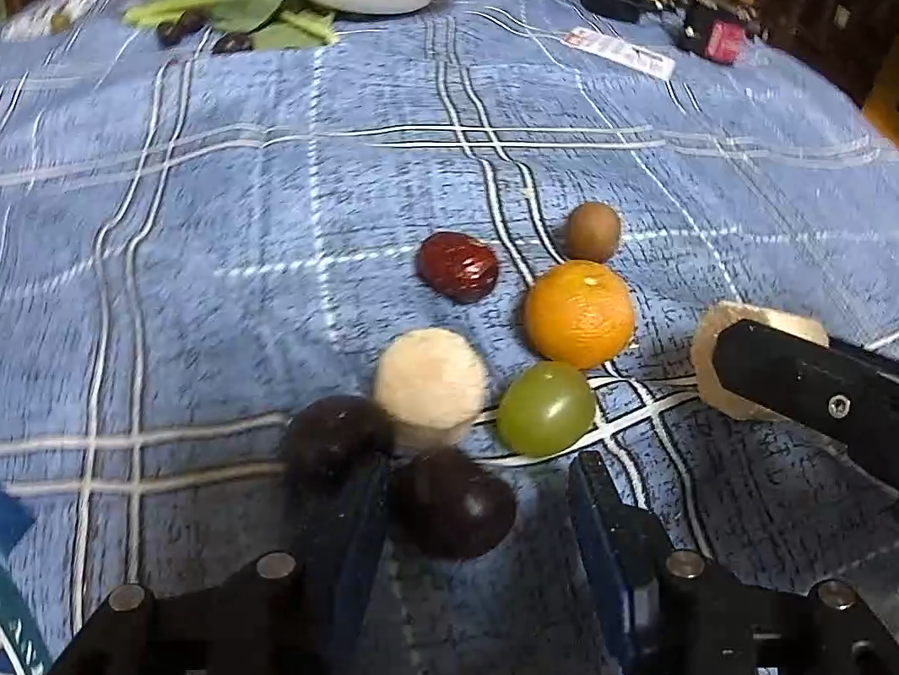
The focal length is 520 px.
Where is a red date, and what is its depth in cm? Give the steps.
Location: (457, 264)
Edges: (420, 245), (495, 287)
Apparent span = √((495 − 420)² + (287 − 245)²) = 86 px
True span ≈ 2.8 cm
Depth = focal length × true span / apparent span = 520 × 2.8 / 86 = 16.9 cm
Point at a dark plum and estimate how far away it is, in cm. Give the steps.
Location: (452, 504)
Edges: (395, 471), (503, 541)
Apparent span = √((503 − 395)² + (541 − 471)²) = 129 px
True span ≈ 2.9 cm
Depth = focal length × true span / apparent span = 520 × 2.9 / 129 = 11.7 cm
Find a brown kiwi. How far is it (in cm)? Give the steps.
Location: (590, 232)
Edges: (562, 228), (621, 235)
Apparent span = √((621 − 562)² + (235 − 228)²) = 59 px
True span ≈ 2.2 cm
Depth = focal length × true span / apparent span = 520 × 2.2 / 59 = 19.4 cm
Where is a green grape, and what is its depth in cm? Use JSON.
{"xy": [546, 408], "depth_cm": 12.9}
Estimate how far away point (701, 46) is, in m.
0.368
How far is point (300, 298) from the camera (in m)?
0.160
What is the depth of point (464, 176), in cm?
20.9
